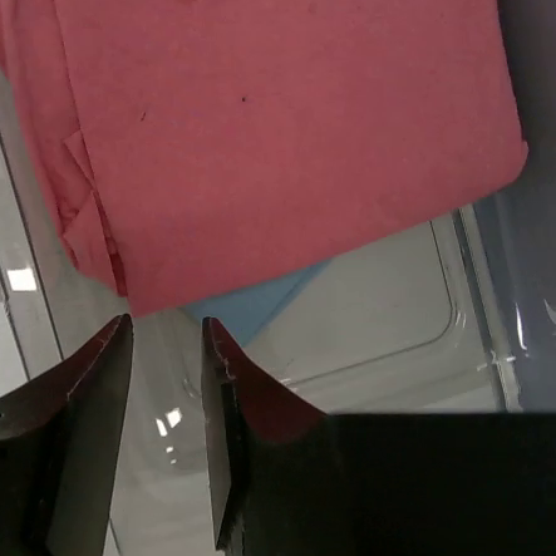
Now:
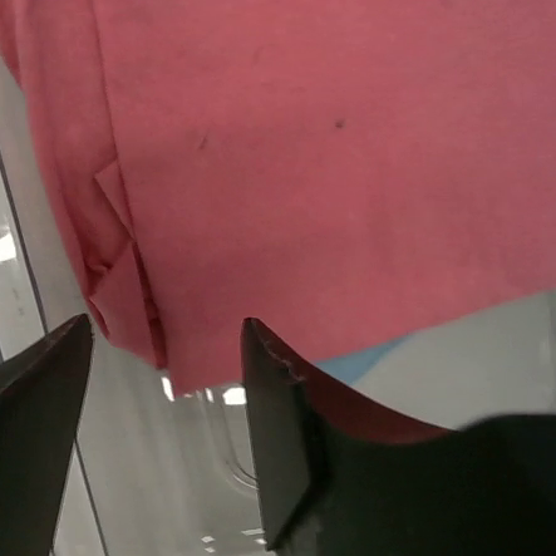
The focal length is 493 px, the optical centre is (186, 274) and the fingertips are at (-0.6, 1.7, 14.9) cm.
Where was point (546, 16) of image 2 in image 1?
[383, 19]
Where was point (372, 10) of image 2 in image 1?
[259, 18]
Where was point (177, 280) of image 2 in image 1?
[132, 217]
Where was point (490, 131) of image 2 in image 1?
[356, 100]
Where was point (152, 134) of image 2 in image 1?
[106, 110]
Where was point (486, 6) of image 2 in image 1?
[340, 13]
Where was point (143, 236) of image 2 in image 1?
[102, 187]
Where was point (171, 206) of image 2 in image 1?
[125, 163]
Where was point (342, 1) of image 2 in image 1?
[237, 13]
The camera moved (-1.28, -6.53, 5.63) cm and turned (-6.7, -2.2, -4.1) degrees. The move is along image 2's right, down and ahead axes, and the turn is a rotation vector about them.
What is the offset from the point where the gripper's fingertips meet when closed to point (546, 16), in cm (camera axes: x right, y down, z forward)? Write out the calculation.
Match in image 1: (383, 19)
Lens distortion: small
With the camera's turn undone = (383, 19) rotated by (6.7, 2.2, 4.1) degrees = (442, -47)
Disparity in x = 442 - 546 = -104 px
Pixels from centre = 442 - 186 = 256 px
Depth = (focal length * move right - pixels from centre * move ahead) / disparity = (493 * (-1.28) - 256 * 5.63) / (-104) = (-631.04 - 1441.28) / (-104) = -2072.32 / (-104) = 19.9 cm
Right of the camera: about 14.7 cm
Down from the camera: about -10.6 cm
From the fingertips = (right, down, depth) - fingertips = (14.7, -10.6, 19.9) - (-0.6, 1.7, 14.9) = (15.3, -12.3, 5.0) cm
Between the fingers? no
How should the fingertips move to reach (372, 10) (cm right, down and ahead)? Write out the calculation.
Match in image 1: (259, 18)
Lens distortion: small
With the camera's turn undone = (259, 18) rotated by (6.7, 2.2, 4.1) degrees = (306, -55)
Disparity in x = 306 - 372 = -66 px
Pixels from centre = 306 - 186 = 120 px
Depth = (focal length * move right - pixels from centre * move ahead) / disparity = (493 * (-1.28) - 120 * 5.63) / (-66) = (-631.04 - 675.6) / (-66) = -1306.64 / (-66) = 19.8 cm
Right of the camera: about 7.6 cm
Down from the camera: about -10.8 cm
From the fingertips = (right, down, depth) - fingertips = (7.6, -10.8, 19.8) - (-0.6, 1.7, 14.9) = (8.2, -12.5, 4.9) cm
Between the fingers? no
